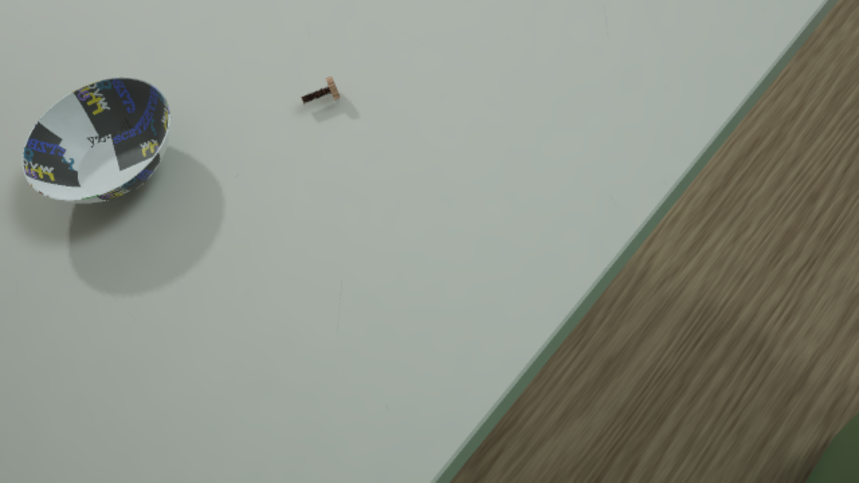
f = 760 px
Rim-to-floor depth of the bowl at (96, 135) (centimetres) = 3.5
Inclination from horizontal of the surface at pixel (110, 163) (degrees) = 0
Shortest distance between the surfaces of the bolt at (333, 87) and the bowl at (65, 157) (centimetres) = 10.4
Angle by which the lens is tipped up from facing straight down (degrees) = 32
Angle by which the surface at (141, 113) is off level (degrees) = 49
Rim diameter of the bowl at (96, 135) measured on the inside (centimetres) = 12.0
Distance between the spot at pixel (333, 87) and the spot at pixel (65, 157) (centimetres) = 23.1
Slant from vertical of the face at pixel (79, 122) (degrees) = 38
